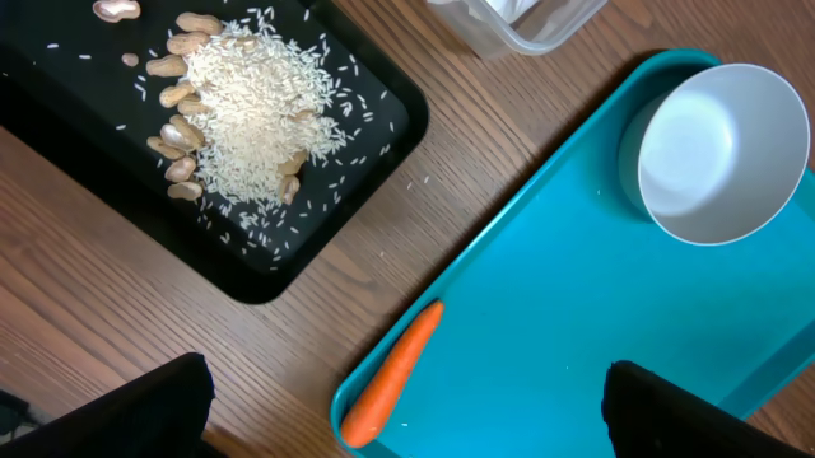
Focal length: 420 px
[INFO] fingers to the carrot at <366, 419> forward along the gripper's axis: 153 mm
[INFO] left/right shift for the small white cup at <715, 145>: 237 mm right
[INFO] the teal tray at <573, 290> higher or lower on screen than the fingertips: Higher
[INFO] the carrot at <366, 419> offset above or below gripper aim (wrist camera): 202 mm down
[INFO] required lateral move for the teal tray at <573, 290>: Right
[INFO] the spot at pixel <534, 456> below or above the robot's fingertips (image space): Below
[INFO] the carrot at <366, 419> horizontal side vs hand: Left
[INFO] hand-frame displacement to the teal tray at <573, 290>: 137 mm right, then 123 mm down, then 214 mm forward
